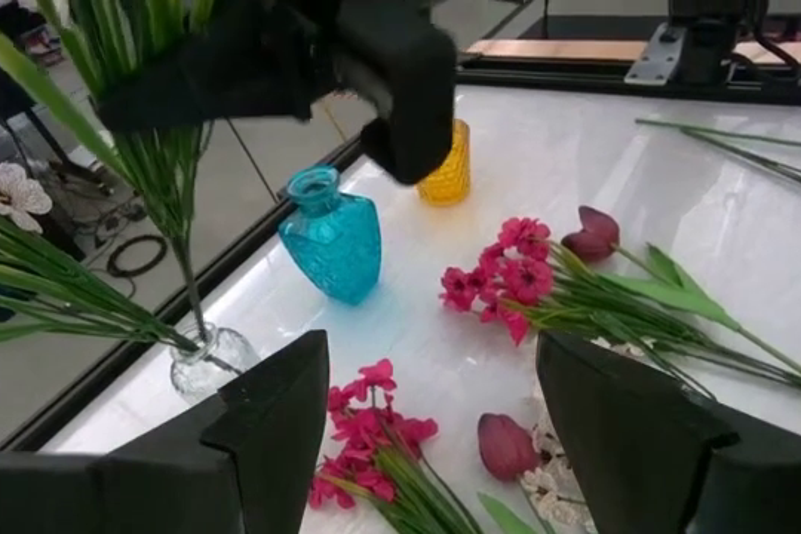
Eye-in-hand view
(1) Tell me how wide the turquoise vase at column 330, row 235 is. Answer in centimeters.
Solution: Around 8.6 cm
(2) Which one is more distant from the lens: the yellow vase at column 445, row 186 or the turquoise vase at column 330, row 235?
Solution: The yellow vase
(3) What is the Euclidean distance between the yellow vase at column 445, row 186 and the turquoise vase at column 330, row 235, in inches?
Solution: Around 7.6 in
